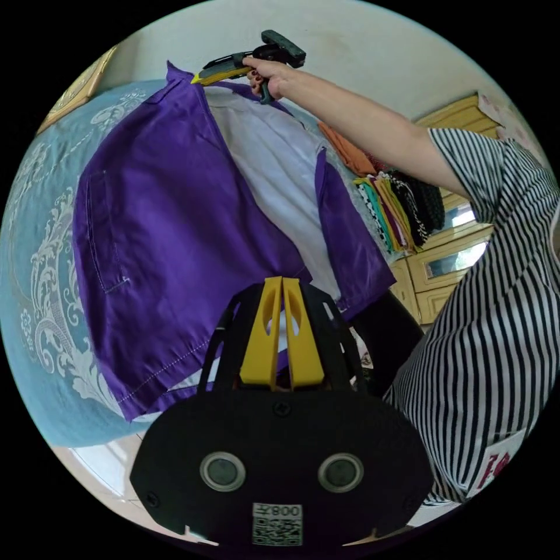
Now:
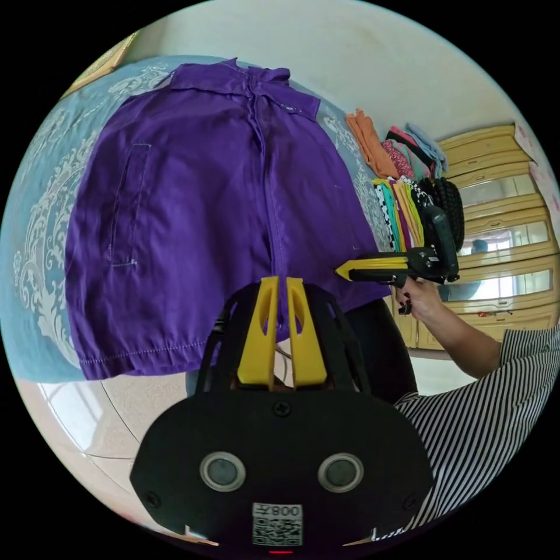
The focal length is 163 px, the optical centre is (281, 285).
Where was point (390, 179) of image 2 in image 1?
[370, 177]
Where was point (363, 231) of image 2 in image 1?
[359, 231]
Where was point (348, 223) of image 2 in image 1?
[347, 226]
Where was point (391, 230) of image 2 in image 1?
[379, 223]
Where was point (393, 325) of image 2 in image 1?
[404, 309]
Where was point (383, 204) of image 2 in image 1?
[368, 201]
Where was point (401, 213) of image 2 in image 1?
[385, 207]
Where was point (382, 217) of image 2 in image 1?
[369, 213]
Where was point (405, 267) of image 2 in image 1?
moved
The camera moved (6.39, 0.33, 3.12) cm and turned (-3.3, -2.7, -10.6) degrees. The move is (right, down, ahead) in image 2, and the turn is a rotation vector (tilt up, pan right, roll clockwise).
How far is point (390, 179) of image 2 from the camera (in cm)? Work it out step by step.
In image 1: (370, 177)
Lens distortion: too large to triangulate
Depth by eye ≈ 53.8 cm
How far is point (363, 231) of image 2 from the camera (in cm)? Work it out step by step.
In image 1: (359, 231)
Lens distortion: too large to triangulate
Depth by eye ≈ 38.3 cm
